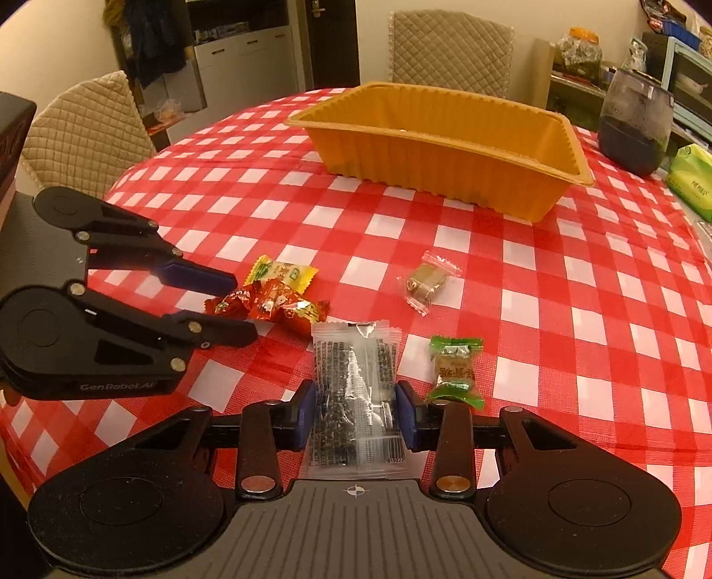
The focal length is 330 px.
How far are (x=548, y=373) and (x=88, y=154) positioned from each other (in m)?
1.086

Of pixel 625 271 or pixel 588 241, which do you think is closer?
pixel 625 271

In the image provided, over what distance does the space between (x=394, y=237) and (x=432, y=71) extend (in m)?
1.029

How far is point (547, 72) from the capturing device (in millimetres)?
652

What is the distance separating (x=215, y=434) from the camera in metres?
0.081

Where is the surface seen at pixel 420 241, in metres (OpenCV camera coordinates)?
(0.050, -0.051, 0.247)

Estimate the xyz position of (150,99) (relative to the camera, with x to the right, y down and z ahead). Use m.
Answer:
(-1.425, -1.452, 1.653)

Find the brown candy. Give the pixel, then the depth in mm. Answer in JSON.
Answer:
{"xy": [425, 283], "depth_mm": 205}

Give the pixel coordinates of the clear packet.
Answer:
(354, 392)

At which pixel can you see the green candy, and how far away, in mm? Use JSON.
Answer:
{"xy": [454, 372], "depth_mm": 160}

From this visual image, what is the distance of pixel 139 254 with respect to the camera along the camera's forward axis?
0.504 feet

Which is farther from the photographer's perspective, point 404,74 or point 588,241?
point 404,74

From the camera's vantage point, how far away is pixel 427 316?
201 millimetres

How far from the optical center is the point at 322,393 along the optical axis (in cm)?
13.4

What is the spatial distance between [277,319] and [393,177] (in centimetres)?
17.9

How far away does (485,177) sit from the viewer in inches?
9.41

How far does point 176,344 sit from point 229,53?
2.612m

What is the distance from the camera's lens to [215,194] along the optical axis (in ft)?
1.041

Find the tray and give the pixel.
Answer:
(445, 134)

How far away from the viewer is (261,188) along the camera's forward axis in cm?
31.4

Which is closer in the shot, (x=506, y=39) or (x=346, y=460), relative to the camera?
(x=346, y=460)
